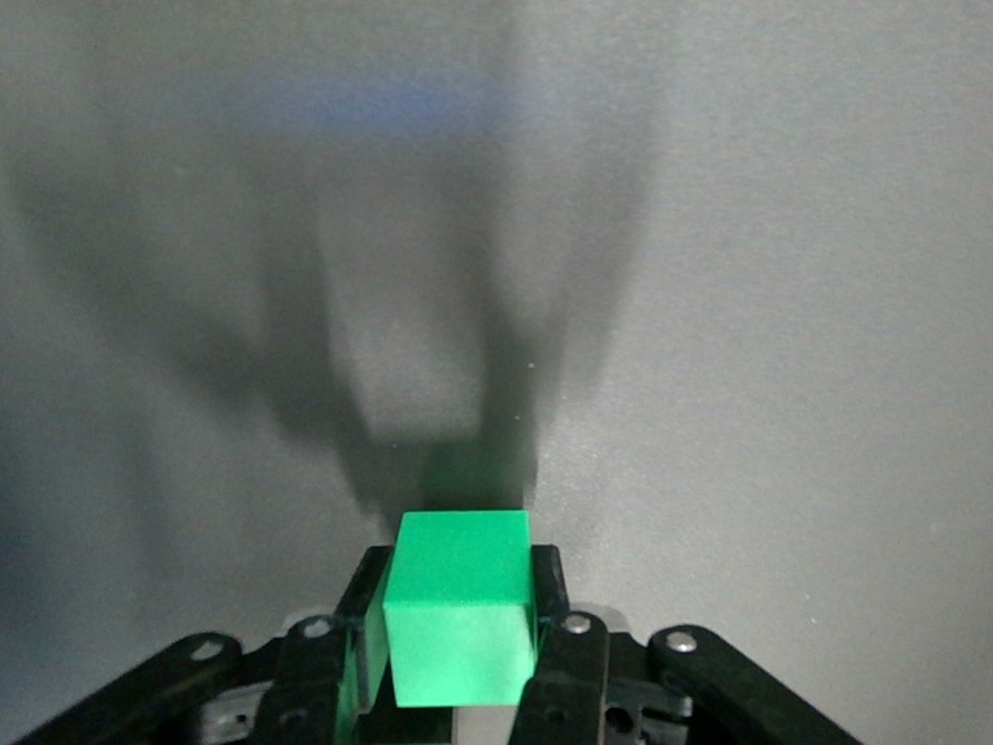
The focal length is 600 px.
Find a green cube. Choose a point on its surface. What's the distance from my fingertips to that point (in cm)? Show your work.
Where the fingertips would meet: at (463, 606), depth ≈ 16.4 cm
Green cube: at (460, 596), depth ≈ 13.6 cm
Forward = object depth − fingertip depth = 13.6 − 16.4 = -2.8 cm
Right of the fingertips ≈ 0.1 cm
Down from the fingertips ≈ -1.3 cm
Straight-line distance = √(forward² + right² + down²) = √((-2.8)² + 0.1² + (-1.3)²) = 3.1 cm
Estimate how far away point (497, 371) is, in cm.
15.5
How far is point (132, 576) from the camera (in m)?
0.181
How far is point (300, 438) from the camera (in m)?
0.162
